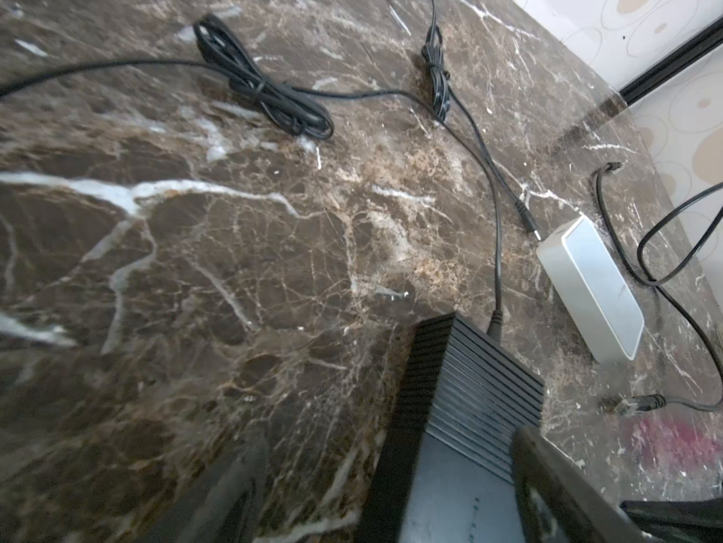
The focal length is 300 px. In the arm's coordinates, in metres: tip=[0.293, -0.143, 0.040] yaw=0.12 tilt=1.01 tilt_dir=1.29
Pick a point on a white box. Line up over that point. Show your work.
White box: pixel (588, 286)
Going straight down, the gripper lands at: (339, 441)
Offset right in the picture ≈ 0.185 m
Offset up in the picture ≈ 0.091 m
Picture right, in the arm's axes = (cos(yaw), sin(yaw)) = (cos(0.12), sin(0.12)) = (0.993, 0.120)
Picture up, in the arm's axes = (-sin(yaw), cos(yaw)) = (-0.120, 0.993)
Move = offset right × picture right + offset up × picture up = 0.185 × (0.993, 0.120) + 0.091 × (-0.120, 0.993) = (0.173, 0.113) m
Goal = tip + move = (0.293, -0.143) + (0.173, 0.113) = (0.466, -0.030) m
Length of the move = √(0.173² + 0.113²) = 0.207 m
Lined up before the move (within 0.02 m)? 0.207 ≥ 0.02, so no
